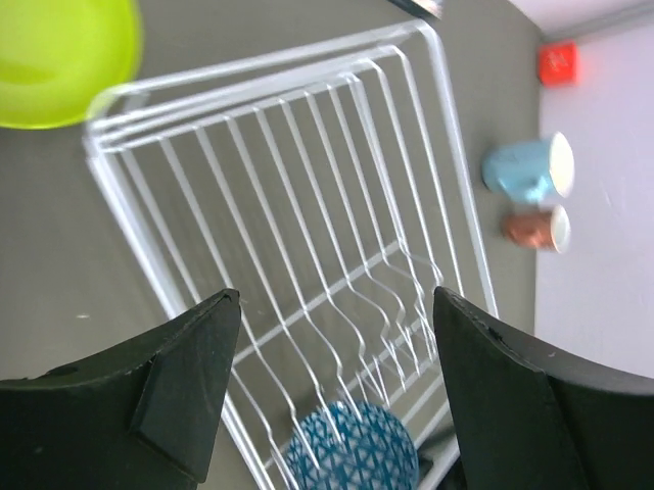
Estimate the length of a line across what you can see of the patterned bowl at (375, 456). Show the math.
True span ≈ 12.0 cm
Edge pixels: (289, 445), (413, 445)
Span in pixels = 413 - 289 = 124 px
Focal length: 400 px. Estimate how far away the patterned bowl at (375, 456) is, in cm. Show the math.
Depth = focal length × true span / span in pixels = 400 × 12.0 / 124 = 38.7 cm
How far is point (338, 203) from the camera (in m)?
0.44
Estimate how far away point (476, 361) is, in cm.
10.1
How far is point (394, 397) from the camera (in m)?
0.52
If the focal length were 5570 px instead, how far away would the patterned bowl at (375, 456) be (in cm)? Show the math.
Depth = focal length × true span / span in pixels = 5570 × 12.0 / 124 = 539.0 cm
